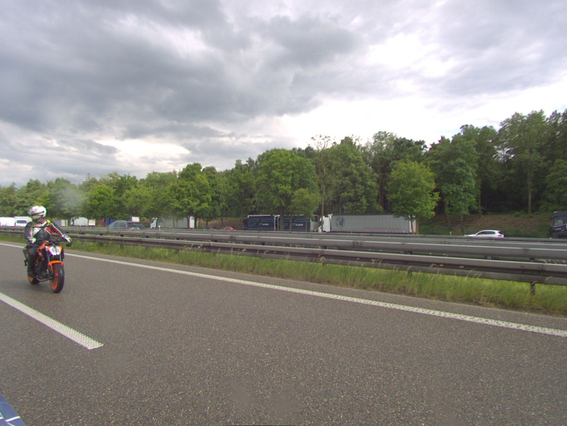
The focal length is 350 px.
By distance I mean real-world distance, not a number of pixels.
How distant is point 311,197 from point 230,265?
3239cm

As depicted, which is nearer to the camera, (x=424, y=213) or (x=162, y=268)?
(x=162, y=268)

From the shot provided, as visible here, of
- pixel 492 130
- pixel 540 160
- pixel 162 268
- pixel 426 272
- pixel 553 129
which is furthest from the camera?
pixel 492 130

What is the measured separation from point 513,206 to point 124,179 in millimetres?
82261

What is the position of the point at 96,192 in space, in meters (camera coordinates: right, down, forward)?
(-41.84, -4.37, 76.97)

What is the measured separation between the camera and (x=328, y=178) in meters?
45.4

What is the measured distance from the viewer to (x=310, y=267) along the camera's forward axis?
8.33m

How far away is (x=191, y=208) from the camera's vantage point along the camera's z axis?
190 feet

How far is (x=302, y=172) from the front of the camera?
4747 cm

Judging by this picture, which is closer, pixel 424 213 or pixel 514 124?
pixel 424 213

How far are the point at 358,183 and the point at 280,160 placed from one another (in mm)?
22401

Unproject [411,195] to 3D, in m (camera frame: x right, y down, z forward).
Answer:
(13.09, -1.71, 37.22)

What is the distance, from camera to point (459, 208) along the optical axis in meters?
57.3

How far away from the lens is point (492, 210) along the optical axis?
78.2 metres

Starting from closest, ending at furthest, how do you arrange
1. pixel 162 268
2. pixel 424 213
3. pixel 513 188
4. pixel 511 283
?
1. pixel 511 283
2. pixel 162 268
3. pixel 424 213
4. pixel 513 188

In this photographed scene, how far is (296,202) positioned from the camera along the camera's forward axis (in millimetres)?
41813

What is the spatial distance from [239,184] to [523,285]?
51672 millimetres

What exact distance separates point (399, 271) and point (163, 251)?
8.04 metres

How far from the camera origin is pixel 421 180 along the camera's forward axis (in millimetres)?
37137

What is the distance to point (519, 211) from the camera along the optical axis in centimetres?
7220

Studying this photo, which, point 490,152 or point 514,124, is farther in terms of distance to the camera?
point 490,152

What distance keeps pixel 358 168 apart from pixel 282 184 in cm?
2279

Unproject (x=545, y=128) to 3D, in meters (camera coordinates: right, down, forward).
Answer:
(40.79, -12.79, 57.56)
